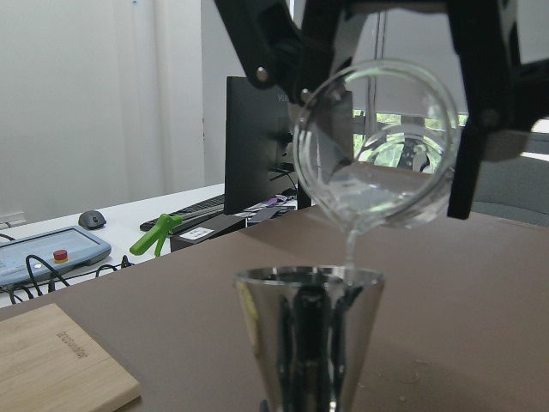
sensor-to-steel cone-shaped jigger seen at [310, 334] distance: 12.0 cm
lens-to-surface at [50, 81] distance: 233.2 cm
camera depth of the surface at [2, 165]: 223.0 cm
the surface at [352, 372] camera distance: 12.4 cm
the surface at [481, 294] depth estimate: 67.2 cm
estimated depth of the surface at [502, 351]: 52.6 cm
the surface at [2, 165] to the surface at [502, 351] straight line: 253.9 cm
